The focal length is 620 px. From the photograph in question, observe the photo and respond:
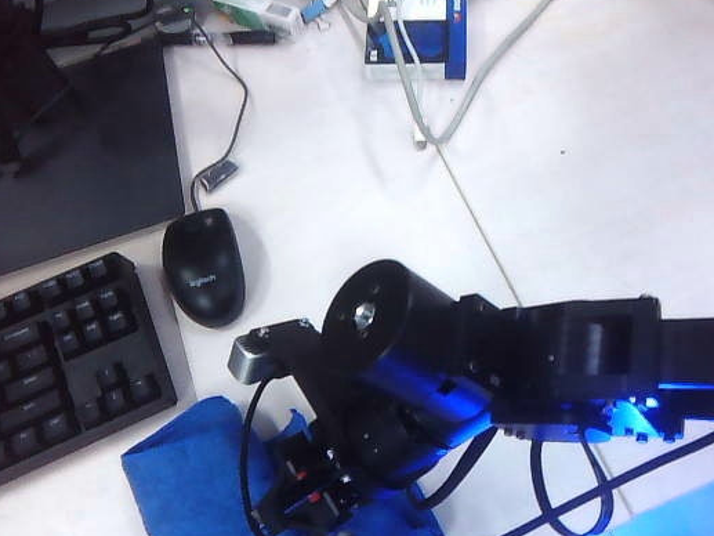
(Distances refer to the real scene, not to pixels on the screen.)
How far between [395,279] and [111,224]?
0.36 m

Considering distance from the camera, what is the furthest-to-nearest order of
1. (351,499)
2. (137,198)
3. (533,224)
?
1. (137,198)
2. (533,224)
3. (351,499)

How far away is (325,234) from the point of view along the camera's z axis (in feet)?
1.80

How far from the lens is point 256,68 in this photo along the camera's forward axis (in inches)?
25.41

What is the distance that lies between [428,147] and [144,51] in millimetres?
312

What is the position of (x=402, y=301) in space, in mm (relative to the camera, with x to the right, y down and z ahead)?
(21, 16, 285)

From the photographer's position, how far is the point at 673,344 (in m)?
0.26

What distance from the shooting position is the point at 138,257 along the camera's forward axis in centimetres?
56.5

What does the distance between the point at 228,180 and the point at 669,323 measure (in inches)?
16.65

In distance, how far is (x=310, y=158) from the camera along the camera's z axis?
0.59m

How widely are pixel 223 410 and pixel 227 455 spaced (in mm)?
35

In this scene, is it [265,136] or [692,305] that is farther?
[265,136]

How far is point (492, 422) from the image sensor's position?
12.25 inches

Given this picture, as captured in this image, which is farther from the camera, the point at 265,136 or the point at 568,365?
the point at 265,136

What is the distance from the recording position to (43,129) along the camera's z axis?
631mm

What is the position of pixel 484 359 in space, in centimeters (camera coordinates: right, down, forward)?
(6.1, 4.4, 29.8)

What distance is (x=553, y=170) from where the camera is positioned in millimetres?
546

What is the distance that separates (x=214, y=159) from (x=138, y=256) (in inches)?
4.50

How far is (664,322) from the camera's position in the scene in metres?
0.27

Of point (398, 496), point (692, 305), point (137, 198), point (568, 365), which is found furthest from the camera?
point (137, 198)

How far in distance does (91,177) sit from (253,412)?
29.3 centimetres

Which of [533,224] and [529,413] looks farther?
[533,224]

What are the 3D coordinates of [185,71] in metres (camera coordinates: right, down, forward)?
(-0.172, -0.198, 0.656)
